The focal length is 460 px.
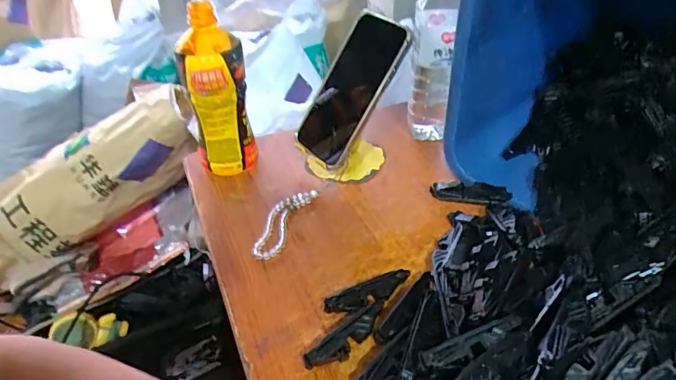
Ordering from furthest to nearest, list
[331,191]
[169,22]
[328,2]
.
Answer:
1. [328,2]
2. [169,22]
3. [331,191]

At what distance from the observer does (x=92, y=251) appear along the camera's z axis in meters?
0.85

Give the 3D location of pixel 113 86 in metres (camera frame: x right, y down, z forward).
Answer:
(-0.578, -0.266, 1.173)

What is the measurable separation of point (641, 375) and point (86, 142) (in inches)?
31.18

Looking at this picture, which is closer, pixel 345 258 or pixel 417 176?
pixel 345 258

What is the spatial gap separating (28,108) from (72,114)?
11.2 centimetres

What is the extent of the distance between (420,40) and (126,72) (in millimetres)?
862

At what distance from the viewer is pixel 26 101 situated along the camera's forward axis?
1.14 metres

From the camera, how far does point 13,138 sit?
1.18 meters

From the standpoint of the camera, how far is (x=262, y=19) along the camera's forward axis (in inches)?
55.79

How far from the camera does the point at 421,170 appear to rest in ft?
1.83

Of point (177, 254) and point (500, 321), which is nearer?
point (500, 321)

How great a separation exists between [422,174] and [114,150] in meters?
0.50

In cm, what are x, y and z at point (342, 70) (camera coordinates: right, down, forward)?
(0.6, -15.9, 61.0)

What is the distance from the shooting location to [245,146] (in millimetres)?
542

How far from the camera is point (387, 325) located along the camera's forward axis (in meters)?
0.38

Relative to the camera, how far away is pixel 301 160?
1.860 feet

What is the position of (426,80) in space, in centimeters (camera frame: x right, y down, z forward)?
(10.6, -13.1, 55.3)

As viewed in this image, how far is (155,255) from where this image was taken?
2.503 ft

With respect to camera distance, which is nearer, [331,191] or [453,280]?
[453,280]

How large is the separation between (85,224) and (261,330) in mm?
533

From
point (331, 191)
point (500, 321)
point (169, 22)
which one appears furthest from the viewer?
point (169, 22)

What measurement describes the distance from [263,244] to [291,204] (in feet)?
0.22
